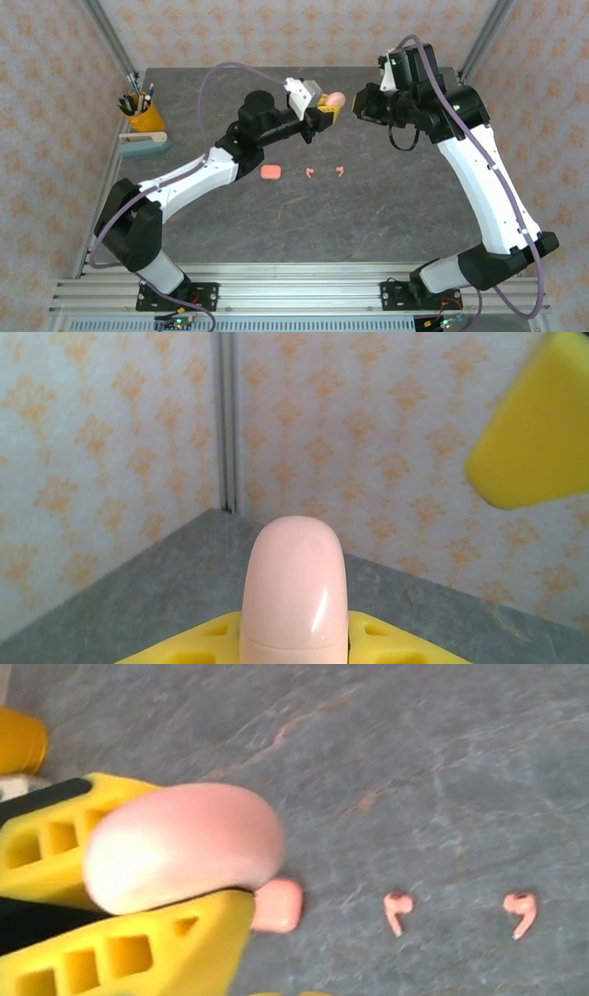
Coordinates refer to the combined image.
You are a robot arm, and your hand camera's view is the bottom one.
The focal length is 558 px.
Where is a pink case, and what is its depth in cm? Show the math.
Pixel: (185, 844)
Edge pixels: (84, 861), (281, 825)
Apparent span = sqrt((281 - 84)^2 + (861 - 825)^2) = 200 px
Real span ≈ 4.7 cm
Depth = focal length * real span / apparent span = 558 * 4.7 / 200 = 13.1 cm
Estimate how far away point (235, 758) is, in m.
0.554
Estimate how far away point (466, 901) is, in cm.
42.1
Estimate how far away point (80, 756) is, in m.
0.667
